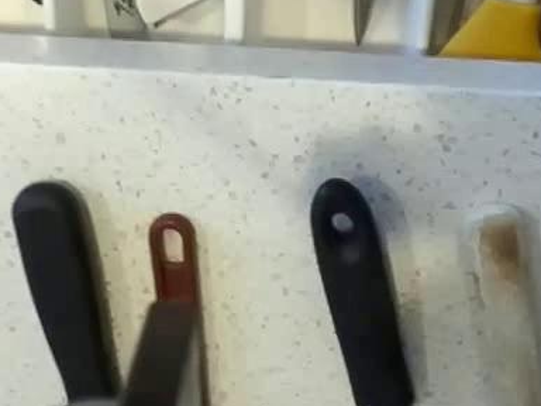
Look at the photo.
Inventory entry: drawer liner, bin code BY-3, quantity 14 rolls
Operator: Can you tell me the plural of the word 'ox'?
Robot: Oxen
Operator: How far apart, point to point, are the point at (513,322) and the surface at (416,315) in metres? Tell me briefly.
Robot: Around 0.043 metres.
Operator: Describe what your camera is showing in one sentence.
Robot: Several utensil handles, two of them large and black, one reddish-brown and one pale and worn, lie on a speckled white surface below an edge with more items past it.
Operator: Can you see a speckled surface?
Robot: Yes, a white one.
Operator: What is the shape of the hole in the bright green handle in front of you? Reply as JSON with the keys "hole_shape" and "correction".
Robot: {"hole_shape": "elongated with rounded ends", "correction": "The handle with an elongated hole is reddish-brown, not bright green."}
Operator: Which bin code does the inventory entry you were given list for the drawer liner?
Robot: BY-3
